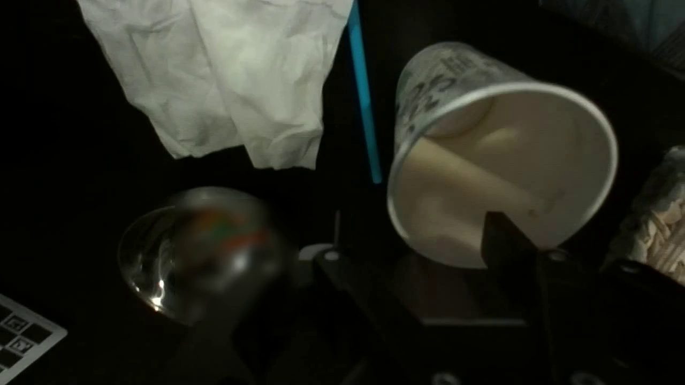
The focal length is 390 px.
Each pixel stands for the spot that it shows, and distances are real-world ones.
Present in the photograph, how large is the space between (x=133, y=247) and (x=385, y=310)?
0.21 meters

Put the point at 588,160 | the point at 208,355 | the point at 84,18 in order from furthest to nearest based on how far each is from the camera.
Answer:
the point at 84,18, the point at 588,160, the point at 208,355

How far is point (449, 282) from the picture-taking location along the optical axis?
1.006ft

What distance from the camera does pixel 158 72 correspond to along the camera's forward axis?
0.24 meters

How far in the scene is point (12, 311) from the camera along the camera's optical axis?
0.37 m

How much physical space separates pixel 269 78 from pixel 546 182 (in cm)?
15.4

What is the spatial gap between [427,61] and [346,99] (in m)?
0.07

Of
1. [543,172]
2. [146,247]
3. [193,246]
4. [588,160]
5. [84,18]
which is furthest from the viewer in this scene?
[193,246]

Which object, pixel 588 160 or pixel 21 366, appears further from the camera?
pixel 21 366

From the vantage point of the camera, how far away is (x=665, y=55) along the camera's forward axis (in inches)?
5.01

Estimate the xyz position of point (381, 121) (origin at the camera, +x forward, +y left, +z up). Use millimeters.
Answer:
(263, -24, 49)

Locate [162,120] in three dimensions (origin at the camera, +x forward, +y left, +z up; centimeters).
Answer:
(25.8, 12.0, 4.8)

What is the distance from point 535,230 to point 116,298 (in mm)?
369

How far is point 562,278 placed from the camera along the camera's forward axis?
0.11 meters

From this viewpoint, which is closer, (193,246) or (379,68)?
(379,68)

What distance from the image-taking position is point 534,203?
7.27 inches

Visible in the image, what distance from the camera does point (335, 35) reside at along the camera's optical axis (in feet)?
0.72

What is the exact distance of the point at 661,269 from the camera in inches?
11.68

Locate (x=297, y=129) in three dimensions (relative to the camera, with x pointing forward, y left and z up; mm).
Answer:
(247, 30, 40)

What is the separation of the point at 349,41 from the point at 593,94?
0.524ft

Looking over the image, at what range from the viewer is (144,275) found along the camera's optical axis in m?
0.26

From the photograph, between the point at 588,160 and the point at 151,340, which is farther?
the point at 151,340

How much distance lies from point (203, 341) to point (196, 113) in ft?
0.65
